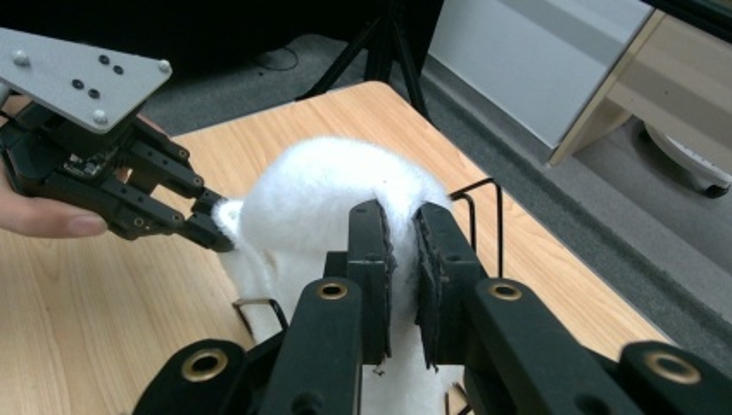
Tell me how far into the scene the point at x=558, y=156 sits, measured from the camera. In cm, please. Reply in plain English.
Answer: Approximately 139.8 centimeters.
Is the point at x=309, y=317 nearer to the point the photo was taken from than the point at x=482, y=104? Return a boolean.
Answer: true
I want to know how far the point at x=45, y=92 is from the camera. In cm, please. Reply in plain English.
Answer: About 16.2 centimeters from the camera.
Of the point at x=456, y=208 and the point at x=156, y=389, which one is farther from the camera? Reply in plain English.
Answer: That's the point at x=456, y=208.
